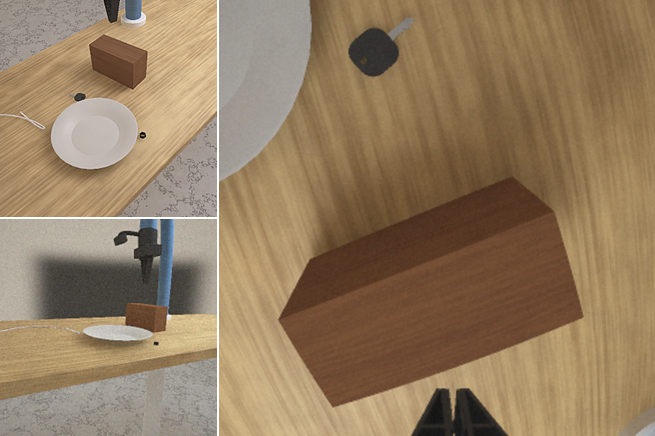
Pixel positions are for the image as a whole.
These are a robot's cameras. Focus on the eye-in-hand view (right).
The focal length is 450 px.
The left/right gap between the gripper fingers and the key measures 1.3 inches to the left.
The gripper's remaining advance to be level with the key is 5.9 inches.
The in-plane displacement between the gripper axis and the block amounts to 0.1 inches to the left and 0.4 inches up.
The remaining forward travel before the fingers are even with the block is 2.9 inches.
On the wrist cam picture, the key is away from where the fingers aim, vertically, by 5.2 inches up.
